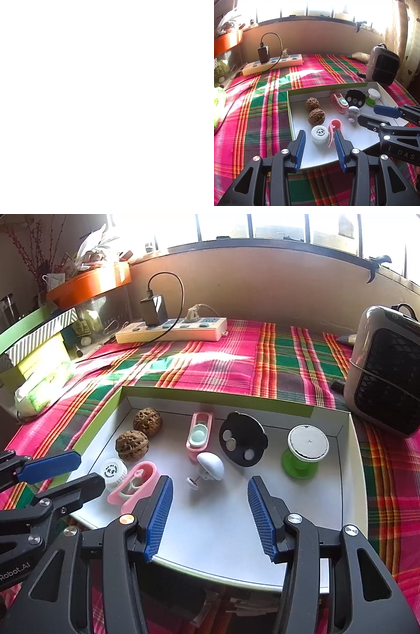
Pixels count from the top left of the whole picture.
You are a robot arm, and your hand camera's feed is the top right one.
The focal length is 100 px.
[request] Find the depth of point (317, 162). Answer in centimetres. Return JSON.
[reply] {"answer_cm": 12.6}
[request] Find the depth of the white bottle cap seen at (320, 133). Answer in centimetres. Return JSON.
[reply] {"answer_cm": 14.1}
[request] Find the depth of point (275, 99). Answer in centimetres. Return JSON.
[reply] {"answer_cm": 21.6}
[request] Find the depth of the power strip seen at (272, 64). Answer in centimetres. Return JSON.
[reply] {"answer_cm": 31.8}
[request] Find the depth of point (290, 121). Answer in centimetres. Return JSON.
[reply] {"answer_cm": 13.8}
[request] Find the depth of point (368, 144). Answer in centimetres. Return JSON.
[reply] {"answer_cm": 14.7}
